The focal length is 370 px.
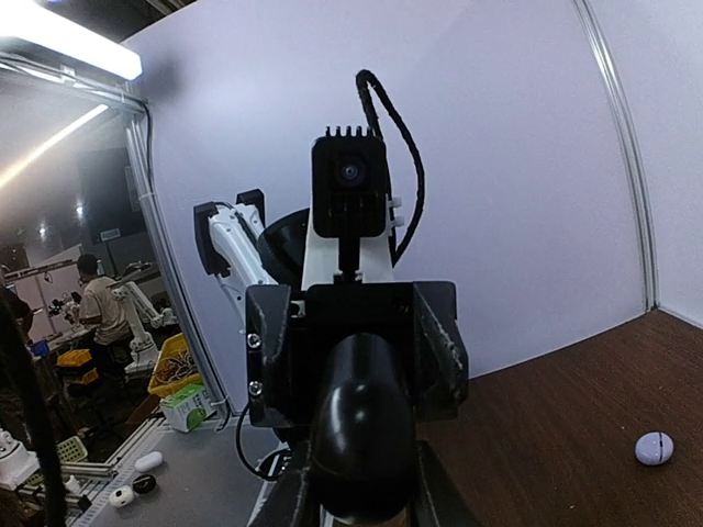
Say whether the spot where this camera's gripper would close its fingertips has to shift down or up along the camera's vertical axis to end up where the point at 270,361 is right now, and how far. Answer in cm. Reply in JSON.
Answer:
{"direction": "up", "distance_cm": 2.3}

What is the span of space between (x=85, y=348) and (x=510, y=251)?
129.51 inches

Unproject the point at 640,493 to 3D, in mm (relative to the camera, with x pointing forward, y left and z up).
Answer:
(274, -318, -260)

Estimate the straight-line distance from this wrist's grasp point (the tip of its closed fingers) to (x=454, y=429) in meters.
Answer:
0.514

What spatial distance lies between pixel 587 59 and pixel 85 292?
3.762 meters

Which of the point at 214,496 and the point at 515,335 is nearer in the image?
the point at 214,496

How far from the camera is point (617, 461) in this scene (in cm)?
33.6

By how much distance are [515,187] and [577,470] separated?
512 millimetres

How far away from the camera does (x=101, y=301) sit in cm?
282.4

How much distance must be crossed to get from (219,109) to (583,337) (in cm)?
91.2

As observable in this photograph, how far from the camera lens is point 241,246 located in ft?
1.349

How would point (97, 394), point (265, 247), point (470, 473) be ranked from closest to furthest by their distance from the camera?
point (265, 247), point (470, 473), point (97, 394)

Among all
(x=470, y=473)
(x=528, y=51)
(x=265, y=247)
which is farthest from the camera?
(x=528, y=51)

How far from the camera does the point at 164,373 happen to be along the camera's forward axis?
95.3cm

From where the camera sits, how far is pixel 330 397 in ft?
0.262

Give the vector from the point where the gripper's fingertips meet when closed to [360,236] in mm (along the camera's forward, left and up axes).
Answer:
(95, 0, 67)

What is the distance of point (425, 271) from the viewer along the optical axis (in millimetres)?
704

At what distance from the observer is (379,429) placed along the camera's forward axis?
0.069m

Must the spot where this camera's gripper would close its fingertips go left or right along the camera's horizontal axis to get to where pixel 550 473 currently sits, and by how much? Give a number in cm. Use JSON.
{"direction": "right", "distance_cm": 24.2}

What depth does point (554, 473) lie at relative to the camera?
0.369 m

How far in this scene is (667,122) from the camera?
49.6 centimetres

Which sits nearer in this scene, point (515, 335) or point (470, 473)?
point (470, 473)

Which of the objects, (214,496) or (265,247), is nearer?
(265,247)

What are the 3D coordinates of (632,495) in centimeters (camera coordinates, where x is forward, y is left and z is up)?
(27.8, -30.8, -26.2)

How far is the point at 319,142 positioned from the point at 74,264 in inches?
163.50

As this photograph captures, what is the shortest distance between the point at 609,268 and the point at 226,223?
29.67 inches

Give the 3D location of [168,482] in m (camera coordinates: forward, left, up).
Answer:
(0.550, 0.351, -0.413)
